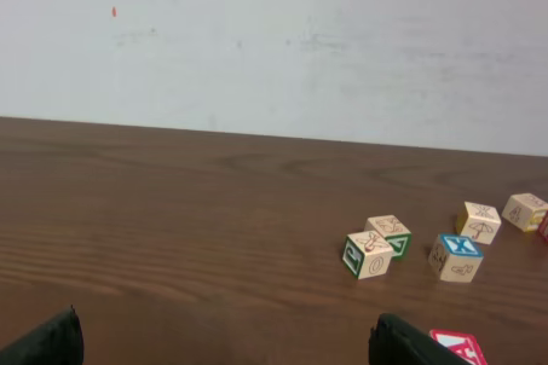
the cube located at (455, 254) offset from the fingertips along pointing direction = 8.3 inches
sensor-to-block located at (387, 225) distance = 14.6 inches
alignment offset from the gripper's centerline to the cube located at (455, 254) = 7.8 inches to the right and 4.9 inches down
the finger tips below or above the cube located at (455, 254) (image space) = below
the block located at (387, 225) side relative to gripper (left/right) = right
